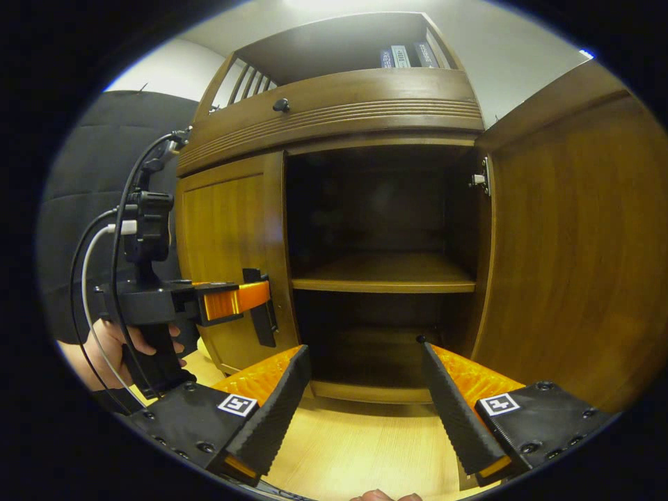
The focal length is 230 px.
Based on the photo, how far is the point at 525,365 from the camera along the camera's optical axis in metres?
0.12

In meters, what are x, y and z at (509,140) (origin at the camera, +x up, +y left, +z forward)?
(0.128, -0.167, 0.143)

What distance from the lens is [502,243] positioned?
19.2cm

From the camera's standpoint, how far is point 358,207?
24.53 inches

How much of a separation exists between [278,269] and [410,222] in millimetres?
411

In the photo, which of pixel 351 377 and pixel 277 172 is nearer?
pixel 277 172

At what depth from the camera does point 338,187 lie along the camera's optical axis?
2.044 ft

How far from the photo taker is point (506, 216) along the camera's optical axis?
0.18 metres

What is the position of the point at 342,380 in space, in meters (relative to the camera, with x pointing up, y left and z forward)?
(-0.330, -0.007, 0.424)

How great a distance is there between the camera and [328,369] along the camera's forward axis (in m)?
0.47

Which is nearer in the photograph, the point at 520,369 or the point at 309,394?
the point at 520,369

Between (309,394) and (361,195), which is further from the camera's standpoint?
(361,195)

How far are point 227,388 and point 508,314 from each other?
251mm

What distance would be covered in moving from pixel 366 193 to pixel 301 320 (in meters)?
0.42

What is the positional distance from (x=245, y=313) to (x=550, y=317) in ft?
1.42

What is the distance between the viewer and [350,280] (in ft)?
1.08

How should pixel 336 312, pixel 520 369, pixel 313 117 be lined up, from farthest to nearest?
pixel 336 312 → pixel 313 117 → pixel 520 369

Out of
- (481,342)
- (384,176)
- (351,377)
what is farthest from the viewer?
(384,176)

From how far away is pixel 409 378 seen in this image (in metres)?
0.40

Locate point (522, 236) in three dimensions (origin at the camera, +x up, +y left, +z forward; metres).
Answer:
(0.016, -0.172, 0.151)

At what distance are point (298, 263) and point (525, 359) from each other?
36.8 cm

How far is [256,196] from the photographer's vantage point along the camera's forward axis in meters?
0.32

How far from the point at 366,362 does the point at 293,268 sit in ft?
1.11
